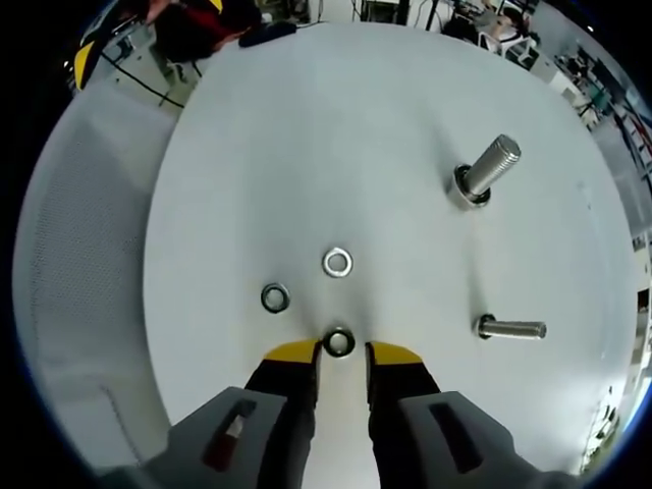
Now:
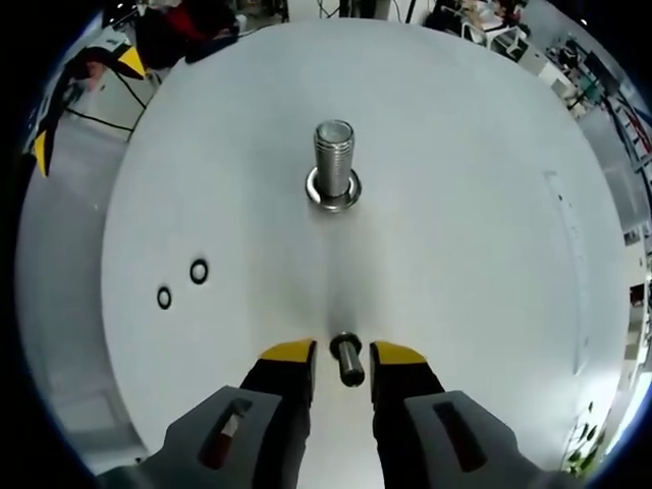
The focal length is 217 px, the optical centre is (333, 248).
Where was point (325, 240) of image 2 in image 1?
[464, 234]
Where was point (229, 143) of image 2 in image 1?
[343, 126]
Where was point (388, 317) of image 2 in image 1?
[508, 300]
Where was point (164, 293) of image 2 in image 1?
[273, 293]
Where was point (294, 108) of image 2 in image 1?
[402, 106]
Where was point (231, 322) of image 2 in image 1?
[382, 320]
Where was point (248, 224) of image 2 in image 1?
[392, 213]
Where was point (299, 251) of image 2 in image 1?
[446, 242]
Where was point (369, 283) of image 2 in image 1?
[496, 272]
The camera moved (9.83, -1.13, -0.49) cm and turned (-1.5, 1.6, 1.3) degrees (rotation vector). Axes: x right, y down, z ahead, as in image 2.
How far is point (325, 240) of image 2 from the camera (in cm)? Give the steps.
Same point in image 1: (464, 234)
Lens distortion: too large to triangulate
Estimated depth ~ 14.6 cm
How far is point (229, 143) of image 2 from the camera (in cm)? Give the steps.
Same point in image 1: (343, 126)
Lens distortion: too large to triangulate
Estimated depth ~ 16.7 cm
